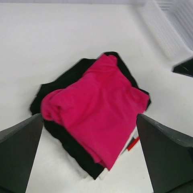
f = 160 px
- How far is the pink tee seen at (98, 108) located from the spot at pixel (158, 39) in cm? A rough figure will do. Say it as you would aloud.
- Fifty centimetres
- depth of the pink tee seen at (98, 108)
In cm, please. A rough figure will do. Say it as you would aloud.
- Thirty-five centimetres
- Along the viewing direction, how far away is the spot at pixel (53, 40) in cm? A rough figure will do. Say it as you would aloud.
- Fifty-one centimetres
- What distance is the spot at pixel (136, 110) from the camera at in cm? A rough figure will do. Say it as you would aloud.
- Forty centimetres
